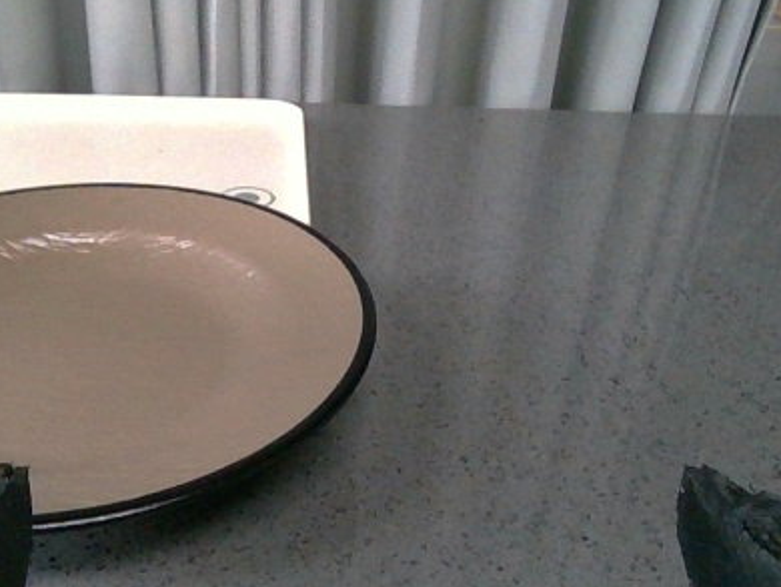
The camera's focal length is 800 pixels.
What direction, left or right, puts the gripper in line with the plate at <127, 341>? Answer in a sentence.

Horizontally, the plate at <127, 341> is offset from the gripper to the left.

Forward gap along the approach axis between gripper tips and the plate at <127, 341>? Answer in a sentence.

Only counting the approach direction, the plate at <127, 341> is forward of the fingertip plane by 20.7 cm.

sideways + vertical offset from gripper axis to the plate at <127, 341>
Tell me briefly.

Move 7.0 cm left and 10.9 cm down.

